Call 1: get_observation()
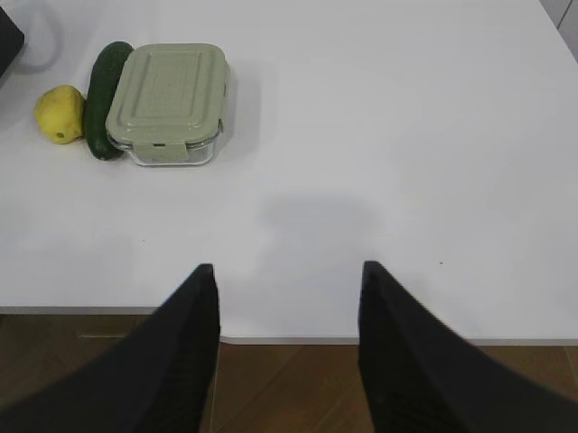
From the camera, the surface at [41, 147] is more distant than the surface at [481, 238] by 7 cm.
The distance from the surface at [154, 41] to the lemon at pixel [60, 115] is 17 cm.
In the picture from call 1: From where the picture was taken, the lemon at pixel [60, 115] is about 43 cm away.
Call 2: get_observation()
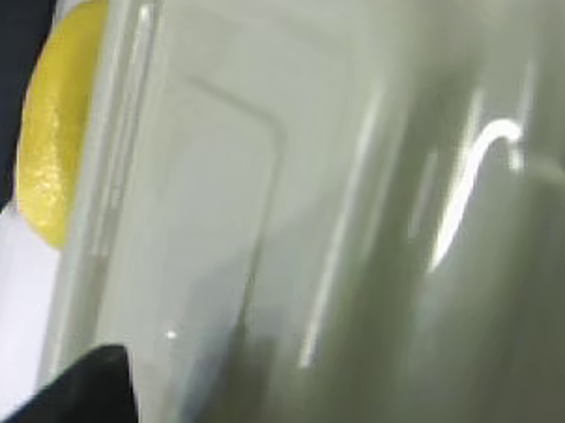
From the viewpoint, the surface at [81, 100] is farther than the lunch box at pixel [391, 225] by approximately 14 cm.
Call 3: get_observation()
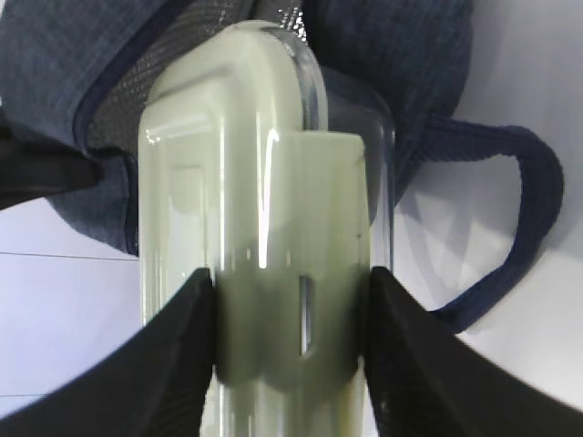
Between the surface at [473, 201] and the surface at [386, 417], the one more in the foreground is the surface at [386, 417].
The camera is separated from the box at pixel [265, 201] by 10 cm.
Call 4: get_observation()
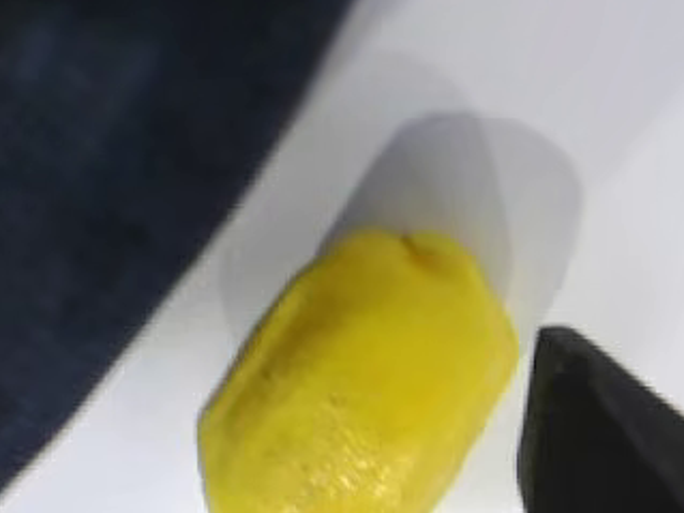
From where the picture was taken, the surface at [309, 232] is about 23 cm away.
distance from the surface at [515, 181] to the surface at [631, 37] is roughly 3 cm
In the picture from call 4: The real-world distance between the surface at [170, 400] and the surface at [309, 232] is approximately 6 cm.
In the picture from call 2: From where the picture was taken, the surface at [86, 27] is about 24 cm away.
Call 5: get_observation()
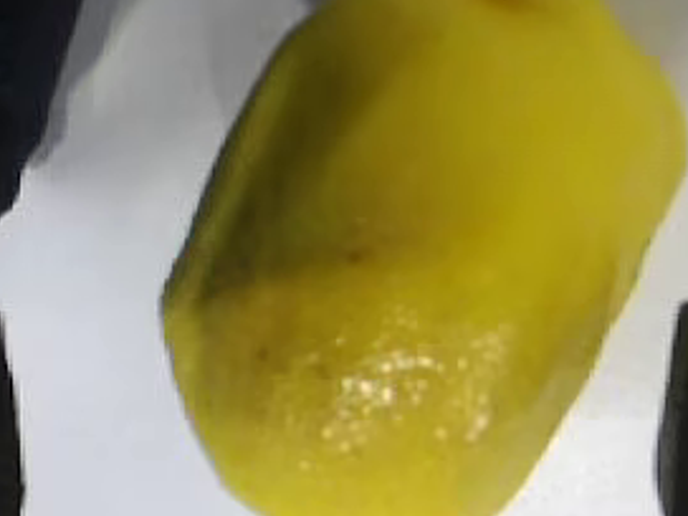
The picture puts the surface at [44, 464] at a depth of 21 cm.
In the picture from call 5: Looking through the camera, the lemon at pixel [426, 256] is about 11 cm away.
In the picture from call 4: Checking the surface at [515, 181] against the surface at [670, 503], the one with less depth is the surface at [670, 503].
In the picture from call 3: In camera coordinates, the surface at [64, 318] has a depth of 114 cm.
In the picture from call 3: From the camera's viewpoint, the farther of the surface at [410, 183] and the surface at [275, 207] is the surface at [410, 183].
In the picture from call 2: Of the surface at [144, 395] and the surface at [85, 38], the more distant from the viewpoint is the surface at [85, 38].
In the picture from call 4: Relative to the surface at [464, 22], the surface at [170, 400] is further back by 4 cm.
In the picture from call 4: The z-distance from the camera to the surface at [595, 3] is 20 cm.
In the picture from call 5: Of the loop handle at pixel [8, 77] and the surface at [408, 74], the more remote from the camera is the loop handle at pixel [8, 77].
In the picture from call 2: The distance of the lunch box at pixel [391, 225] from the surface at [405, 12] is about 2 cm.
